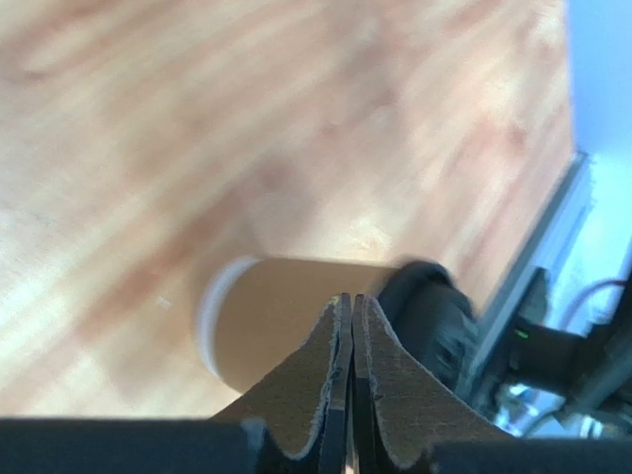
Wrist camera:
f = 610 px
Judging by depth only, is the spot at (149, 185) nearer to the viewer than the spot at (268, 219)? -> Yes
Taking depth into account, what's the distance between the spot at (333, 414) and the spot at (91, 43)? Roughly is fine. -> 185 millimeters
Along the viewing direction, how far away is the spot at (159, 207)? Roughly is fine. -> 253 millimeters
What's the depth to the spot at (333, 414)? Roughly is fine. -> 79 millimeters
If I'm looking through this camera, how far away is the spot at (91, 43)? Roughly is fine. -> 219 millimeters
What depth does the camera see the spot at (490, 250) at? Roughly is fine. -> 547 millimeters
Camera-to-spot at (237, 365) range? Roughly is fine. -> 268 millimeters
dist the spot at (149, 185) to the spot at (268, 219)? Roughly is fine. -> 73 millimeters
